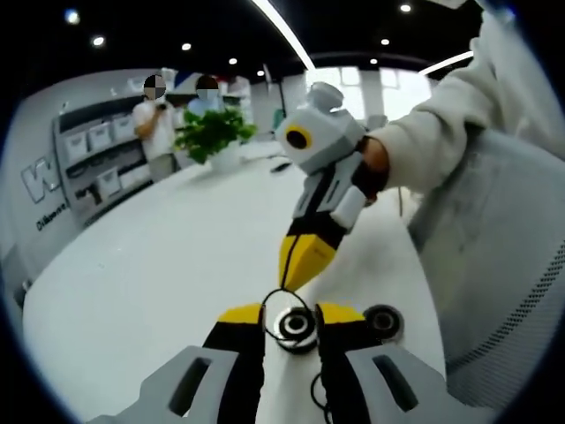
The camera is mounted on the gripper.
The z-distance from the camera to the spot at pixel (x=385, y=172) is 176 mm.
Measured from the camera, the spot at pixel (x=380, y=202) is 352 mm away.
By my estimate, the spot at pixel (x=307, y=314) is 148 mm from the camera.
The distance from the camera to the spot at pixel (x=341, y=139) comes out to 153 mm.
From where the picture was taken, the spot at pixel (x=251, y=187) is about 531 mm away.
The segment joining the spot at pixel (x=380, y=202) and the spot at pixel (x=261, y=216) has a length of 243 mm.
The spot at pixel (x=151, y=189) is at a depth of 841 mm.
